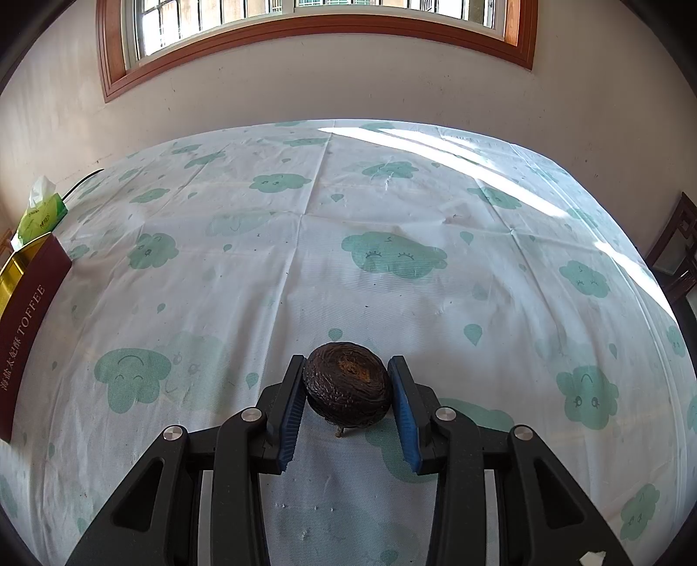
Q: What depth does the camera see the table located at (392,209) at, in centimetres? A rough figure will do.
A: It's 22cm away.
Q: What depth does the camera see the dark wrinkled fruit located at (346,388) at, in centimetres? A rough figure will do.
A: It's 9cm away.
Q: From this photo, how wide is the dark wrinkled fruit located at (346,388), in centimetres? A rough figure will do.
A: Something like 3cm.
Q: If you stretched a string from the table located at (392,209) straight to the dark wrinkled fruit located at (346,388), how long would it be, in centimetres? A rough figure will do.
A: Straight line: 17cm.
